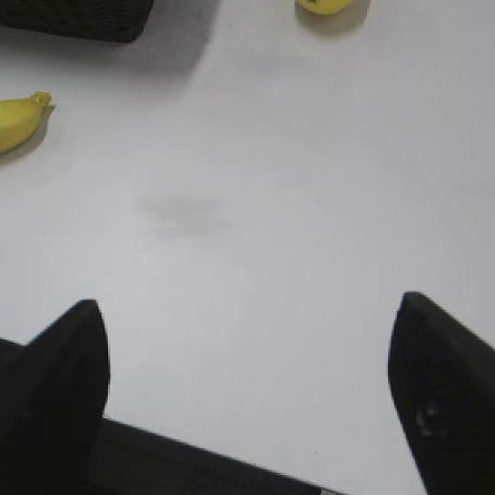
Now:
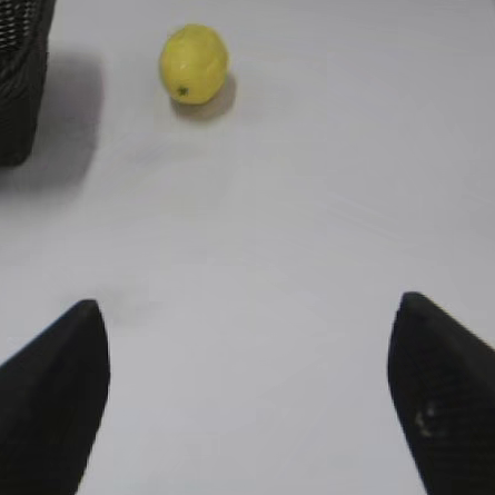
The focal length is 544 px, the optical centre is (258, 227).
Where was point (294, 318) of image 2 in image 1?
[369, 273]
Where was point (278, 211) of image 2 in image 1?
[382, 155]
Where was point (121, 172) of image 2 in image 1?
[229, 75]
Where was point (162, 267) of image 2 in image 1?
[249, 186]
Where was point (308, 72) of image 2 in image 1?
[456, 2]
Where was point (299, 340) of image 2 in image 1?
[369, 297]
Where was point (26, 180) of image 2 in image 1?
[133, 61]
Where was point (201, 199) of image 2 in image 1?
[304, 123]
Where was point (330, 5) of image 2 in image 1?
out of view
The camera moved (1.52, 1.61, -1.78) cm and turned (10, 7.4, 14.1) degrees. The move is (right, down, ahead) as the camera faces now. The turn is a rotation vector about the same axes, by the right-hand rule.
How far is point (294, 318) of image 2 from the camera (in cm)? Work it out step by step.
In image 1: (369, 273)
Lens distortion: small
Without the rotation = (369, 273) rotated by (-10, -7.4, -14.1) degrees = (319, 348)
Shift in y = 348 - 318 = 30 px
Pixels from centre = 348 - 227 = 121 px
Depth = (focal length × move down - pixels from centre × move ahead) / shift = (544 × 1.61 - 121 × (-1.78)) / 30 = (875.84 - (-215.38)) / 30 = 1091.22 / 30 = 36.4 cm
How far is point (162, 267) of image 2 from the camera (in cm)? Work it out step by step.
In image 1: (249, 186)
Lens distortion: small
Without the rotation = (249, 186) rotated by (-10, -7.4, -14.1) degrees = (180, 293)
Shift in y = 293 - 267 = 26 px
Pixels from centre = 293 - 227 = 66 px
Depth = (focal length × move down - pixels from centre × move ahead) / shift = (544 × 1.61 - 66 × (-1.78)) / 26 = (875.84 - (-117.48)) / 26 = 993.32 / 26 = 38.2 cm
